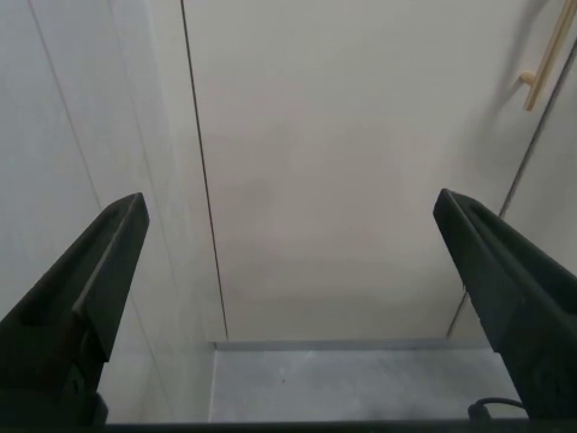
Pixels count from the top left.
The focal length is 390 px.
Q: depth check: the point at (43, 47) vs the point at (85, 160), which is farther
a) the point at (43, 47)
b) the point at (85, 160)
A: b
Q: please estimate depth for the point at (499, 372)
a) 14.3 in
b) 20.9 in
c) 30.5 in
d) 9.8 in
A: c
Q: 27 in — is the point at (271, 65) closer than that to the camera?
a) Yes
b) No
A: a
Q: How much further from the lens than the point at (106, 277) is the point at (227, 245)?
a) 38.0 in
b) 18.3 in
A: b
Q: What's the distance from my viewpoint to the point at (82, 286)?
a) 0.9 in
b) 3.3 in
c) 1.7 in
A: b
